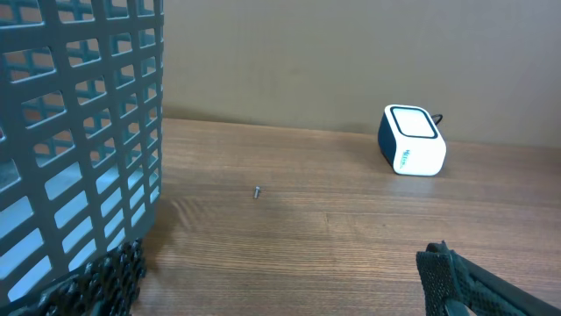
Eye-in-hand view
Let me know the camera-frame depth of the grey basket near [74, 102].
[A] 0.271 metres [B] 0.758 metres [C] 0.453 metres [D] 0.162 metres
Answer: [D] 0.162 metres
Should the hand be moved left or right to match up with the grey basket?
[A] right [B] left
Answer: [B] left
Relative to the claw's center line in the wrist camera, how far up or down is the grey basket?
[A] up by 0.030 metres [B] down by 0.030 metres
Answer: [A] up by 0.030 metres
